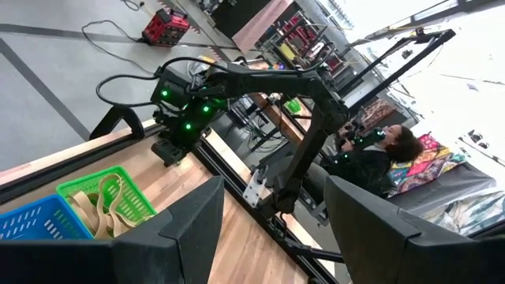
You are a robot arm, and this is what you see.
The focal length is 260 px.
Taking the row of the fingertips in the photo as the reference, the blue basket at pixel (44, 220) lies below it.
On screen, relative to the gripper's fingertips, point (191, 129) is higher.
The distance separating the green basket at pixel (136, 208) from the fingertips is 411mm.
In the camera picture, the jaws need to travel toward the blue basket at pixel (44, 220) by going down.
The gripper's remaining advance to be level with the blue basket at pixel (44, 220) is 192mm.
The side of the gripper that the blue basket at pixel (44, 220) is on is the left.
